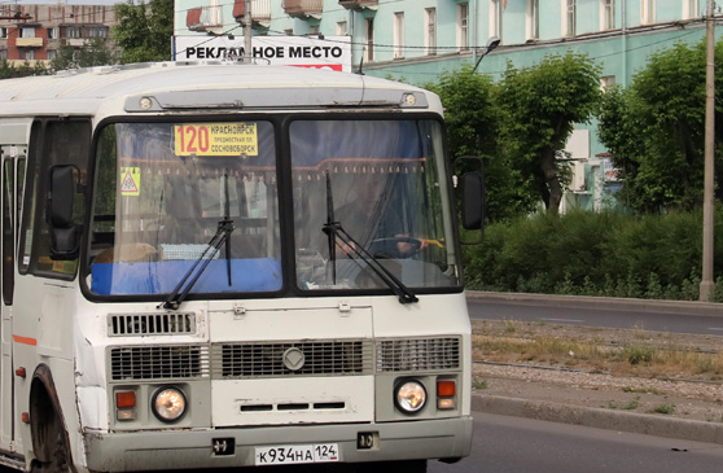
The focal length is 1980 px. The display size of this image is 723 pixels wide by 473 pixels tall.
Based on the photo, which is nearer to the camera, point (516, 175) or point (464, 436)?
point (464, 436)

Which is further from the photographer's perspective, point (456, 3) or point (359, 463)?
point (456, 3)

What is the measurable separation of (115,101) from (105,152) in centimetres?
29

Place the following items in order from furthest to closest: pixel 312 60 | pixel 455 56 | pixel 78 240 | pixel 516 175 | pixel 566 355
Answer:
pixel 455 56, pixel 516 175, pixel 312 60, pixel 566 355, pixel 78 240

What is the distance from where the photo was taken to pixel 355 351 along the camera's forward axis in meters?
10.9

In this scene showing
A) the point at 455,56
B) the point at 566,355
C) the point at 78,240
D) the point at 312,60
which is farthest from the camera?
the point at 455,56

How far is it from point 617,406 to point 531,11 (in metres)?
52.4

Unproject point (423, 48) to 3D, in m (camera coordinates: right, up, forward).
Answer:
(2.32, 7.09, 74.95)

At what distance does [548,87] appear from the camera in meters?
56.3

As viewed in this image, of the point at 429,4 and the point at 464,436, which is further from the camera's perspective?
the point at 429,4

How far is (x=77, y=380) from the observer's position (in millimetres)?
10594

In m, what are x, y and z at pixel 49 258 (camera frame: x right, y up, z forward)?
(-1.76, -0.13, 11.15)

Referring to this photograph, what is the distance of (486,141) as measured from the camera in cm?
5855

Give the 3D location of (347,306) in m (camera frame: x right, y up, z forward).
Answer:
(-0.08, -0.38, 10.93)

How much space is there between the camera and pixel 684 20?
6018 centimetres

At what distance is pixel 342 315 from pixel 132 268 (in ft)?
3.87

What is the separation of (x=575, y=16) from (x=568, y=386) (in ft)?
157

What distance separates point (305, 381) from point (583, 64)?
4664 centimetres

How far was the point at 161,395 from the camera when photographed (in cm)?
1055

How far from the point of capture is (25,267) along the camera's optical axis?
11.5 meters

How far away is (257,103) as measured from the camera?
1114cm

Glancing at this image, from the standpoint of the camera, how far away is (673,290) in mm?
47044

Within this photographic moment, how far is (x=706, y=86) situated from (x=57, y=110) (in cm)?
3646
